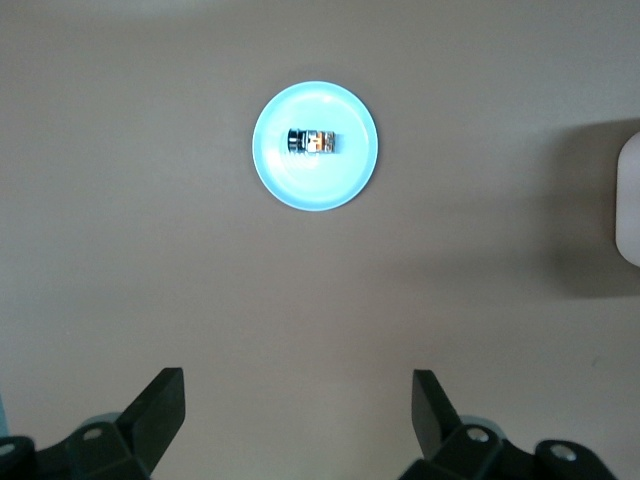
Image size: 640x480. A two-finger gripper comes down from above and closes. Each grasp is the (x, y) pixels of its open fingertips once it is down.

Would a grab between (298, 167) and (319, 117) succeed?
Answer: Yes

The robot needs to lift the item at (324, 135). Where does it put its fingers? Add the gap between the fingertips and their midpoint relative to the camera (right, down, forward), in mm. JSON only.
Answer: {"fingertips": [[311, 159], [313, 125]], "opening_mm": 48, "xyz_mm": [-16, -151, 578]}

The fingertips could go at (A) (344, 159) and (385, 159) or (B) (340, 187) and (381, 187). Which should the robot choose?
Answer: A

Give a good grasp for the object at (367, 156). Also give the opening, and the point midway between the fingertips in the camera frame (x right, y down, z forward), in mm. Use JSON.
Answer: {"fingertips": [[335, 117], [354, 87]], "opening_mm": 50, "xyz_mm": [32, -208, 569]}

